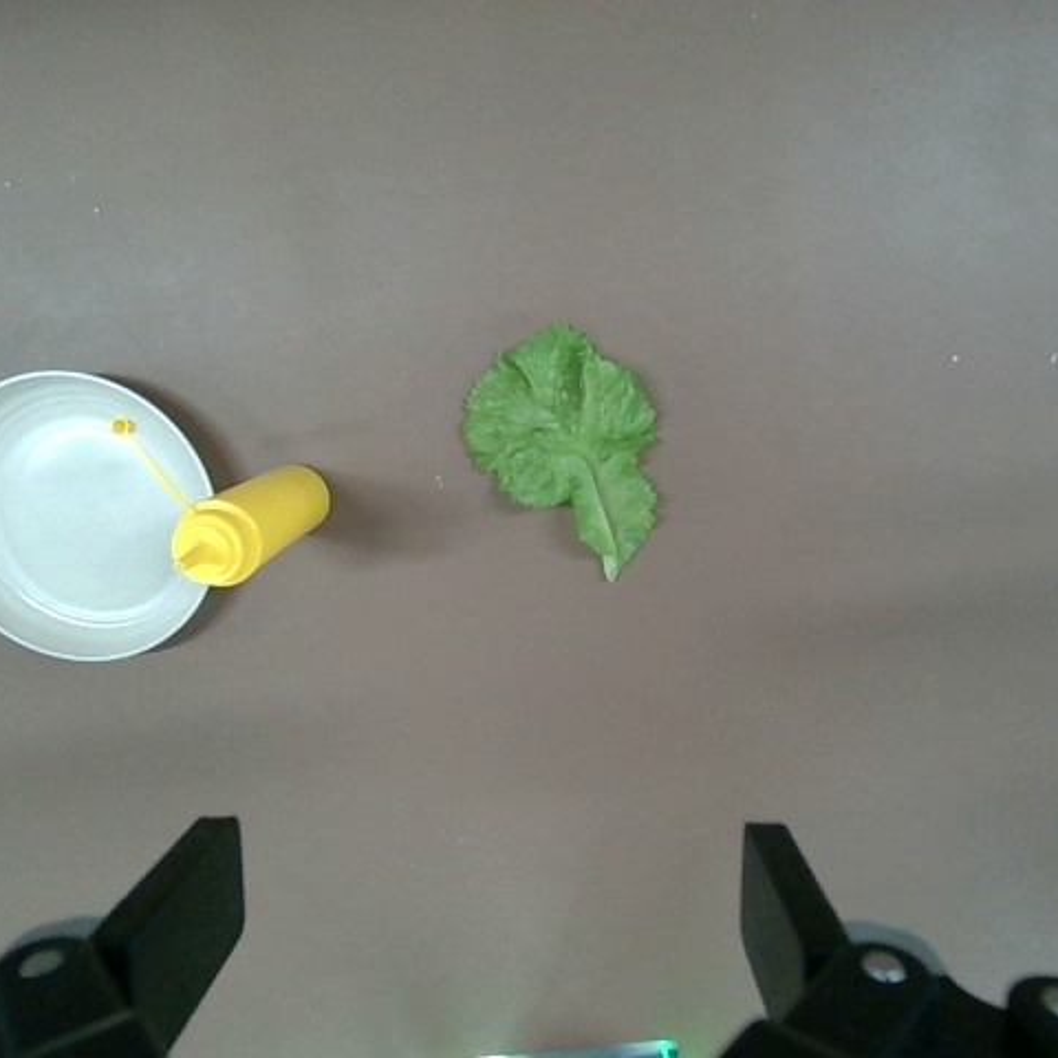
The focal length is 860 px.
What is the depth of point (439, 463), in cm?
58.3
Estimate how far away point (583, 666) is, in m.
0.611
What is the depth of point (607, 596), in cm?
60.0
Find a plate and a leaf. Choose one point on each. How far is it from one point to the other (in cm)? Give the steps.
Plate: pixel (49, 512), depth ≈ 59.1 cm
Leaf: pixel (558, 424), depth ≈ 55.9 cm
Gap across the image ≈ 35.9 cm
Depth gap = 59.1 - 55.9 = 3.2 cm
Straight-line distance = √(gap across the image² + depth gap²) = √(35.9² + 3.2²) = 36.0 cm
